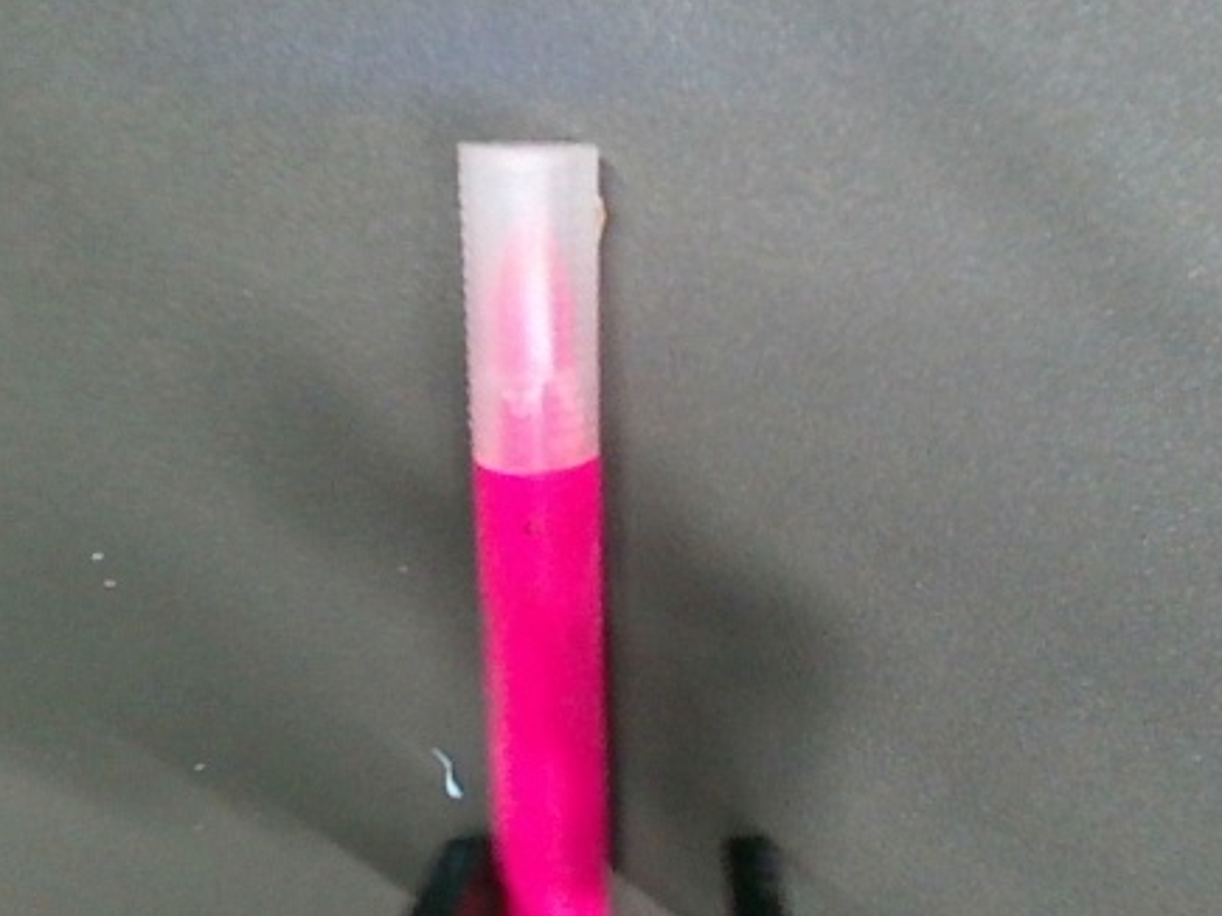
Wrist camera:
From the image, the width of the translucent cap seen at (532, 209) is estimated at 15 millimeters.
The image puts the translucent cap seen at (532, 209) at a depth of 120 millimeters.
The longest side of the translucent cap seen at (532, 209) is approximately 37 millimeters.
